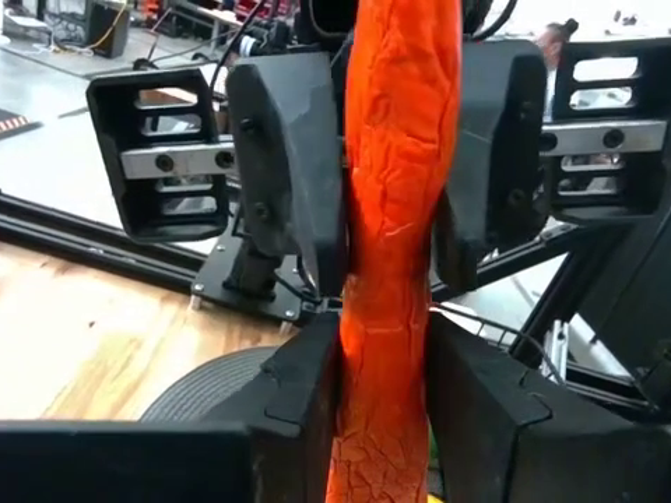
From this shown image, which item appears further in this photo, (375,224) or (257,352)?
(257,352)

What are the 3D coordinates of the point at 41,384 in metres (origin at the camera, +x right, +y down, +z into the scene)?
(-0.236, 0.107, 0.365)

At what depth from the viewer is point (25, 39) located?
454.7 centimetres

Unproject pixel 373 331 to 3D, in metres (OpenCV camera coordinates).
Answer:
(0.008, 0.016, 0.090)

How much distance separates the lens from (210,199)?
165 mm

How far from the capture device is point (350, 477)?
9.3cm

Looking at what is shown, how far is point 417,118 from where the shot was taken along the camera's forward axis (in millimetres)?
82

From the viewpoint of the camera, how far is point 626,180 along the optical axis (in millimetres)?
148

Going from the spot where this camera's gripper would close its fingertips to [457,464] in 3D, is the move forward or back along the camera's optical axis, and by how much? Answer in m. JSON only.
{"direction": "back", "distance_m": 0.029}

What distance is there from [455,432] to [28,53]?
5.362 metres

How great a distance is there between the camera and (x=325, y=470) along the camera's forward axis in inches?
3.20

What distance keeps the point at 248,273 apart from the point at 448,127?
46.2 cm

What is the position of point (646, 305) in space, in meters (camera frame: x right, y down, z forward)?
(1.807, 0.312, 2.565)

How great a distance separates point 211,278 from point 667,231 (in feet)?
9.426

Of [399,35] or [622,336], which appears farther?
[622,336]

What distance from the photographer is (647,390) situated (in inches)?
24.88

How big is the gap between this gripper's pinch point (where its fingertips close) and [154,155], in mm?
100

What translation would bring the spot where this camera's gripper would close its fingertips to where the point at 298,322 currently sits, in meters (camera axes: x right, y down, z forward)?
(-0.056, 0.064, 0.429)

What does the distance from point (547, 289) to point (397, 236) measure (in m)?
0.521

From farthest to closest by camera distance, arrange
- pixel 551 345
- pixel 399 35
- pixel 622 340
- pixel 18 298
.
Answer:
1. pixel 622 340
2. pixel 551 345
3. pixel 18 298
4. pixel 399 35

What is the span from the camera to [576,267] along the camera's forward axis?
0.514 meters

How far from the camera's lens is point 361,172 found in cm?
9.0

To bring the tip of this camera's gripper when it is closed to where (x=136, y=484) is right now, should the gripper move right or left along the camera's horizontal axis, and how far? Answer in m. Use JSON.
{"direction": "left", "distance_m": 0.028}

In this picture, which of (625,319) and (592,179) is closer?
(592,179)

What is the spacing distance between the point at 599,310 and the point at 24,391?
3260 mm

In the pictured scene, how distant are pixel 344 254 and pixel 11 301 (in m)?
0.466

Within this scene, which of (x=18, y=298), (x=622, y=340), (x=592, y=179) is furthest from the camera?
(x=622, y=340)
